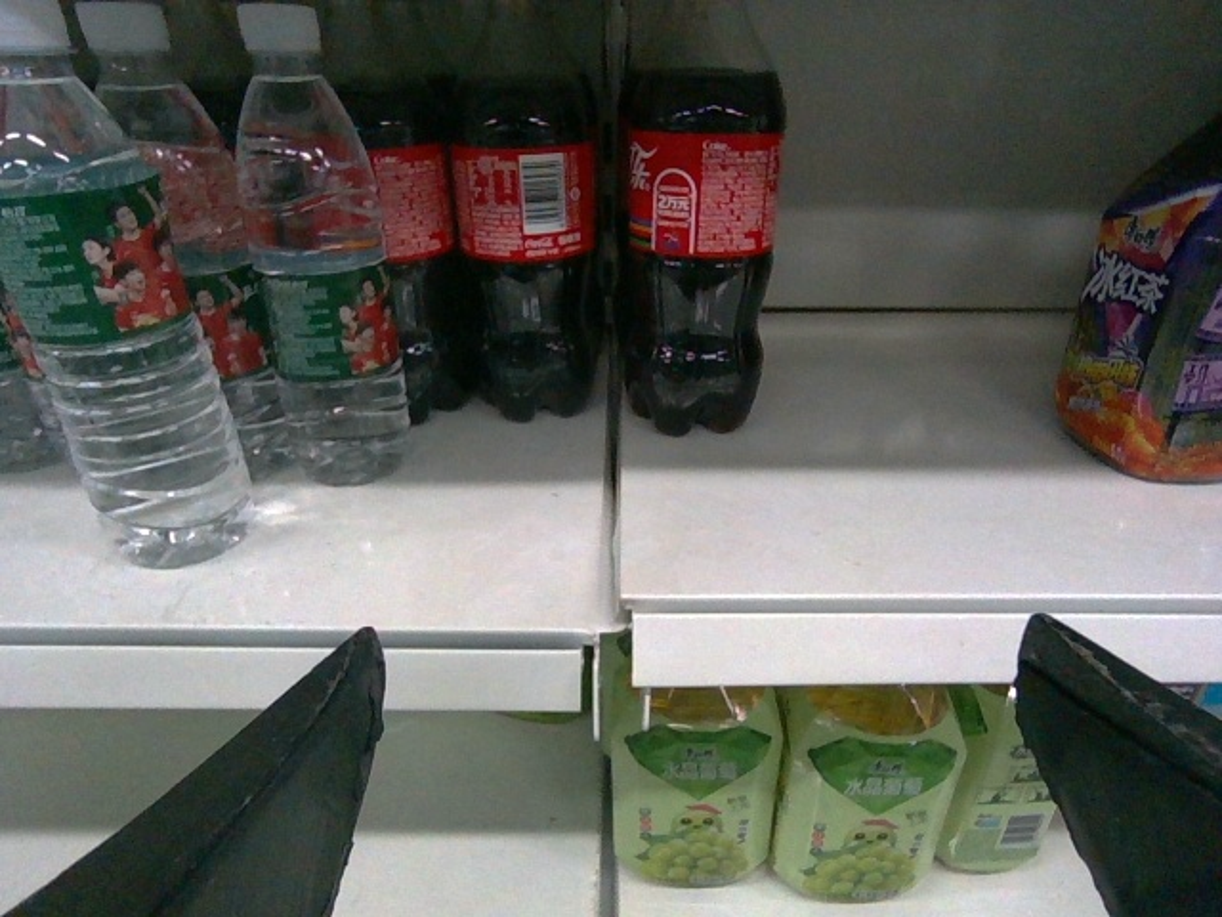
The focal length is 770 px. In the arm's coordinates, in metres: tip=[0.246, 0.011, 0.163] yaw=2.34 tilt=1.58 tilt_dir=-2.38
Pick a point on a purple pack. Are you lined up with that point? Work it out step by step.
Purple pack: pixel (1156, 325)
Where the gripper would land if lowered straight down: below the image
Gap right in the image ≈ 0.243 m
Gap up in the image ≈ 0.278 m
Image right, in the arm's axes = (cos(yaw), sin(yaw)) = (cos(2.34), sin(2.34)) = (-0.696, 0.718)
Image up, in the arm's axes = (-sin(yaw), cos(yaw)) = (-0.718, -0.696)
Move = gap right · image right + gap up · image up = 0.243 · (-0.696, 0.718) + 0.278 · (-0.718, -0.696) = (-0.369, -0.019) m
Target = tip + move = (0.246, 0.011) + (-0.369, -0.019) = (-0.123, -0.008) m
Length of the move = √((-0.369)² + (-0.019)²) = 0.369 m
Lined up (within 0.02 m)? 0.369 ≥ 0.02, so no
